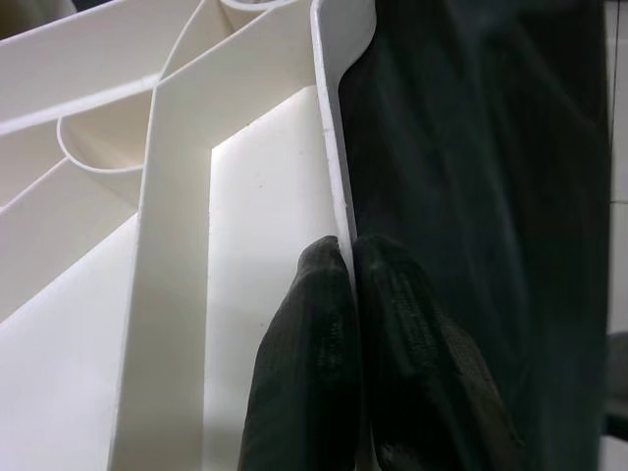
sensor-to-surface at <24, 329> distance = 16 centimeters
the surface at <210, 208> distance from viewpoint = 15 centimeters
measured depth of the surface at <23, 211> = 14 centimeters
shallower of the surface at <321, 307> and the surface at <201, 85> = the surface at <321, 307>
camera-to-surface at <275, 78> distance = 15 centimeters
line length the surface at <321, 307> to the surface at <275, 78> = 11 centimeters
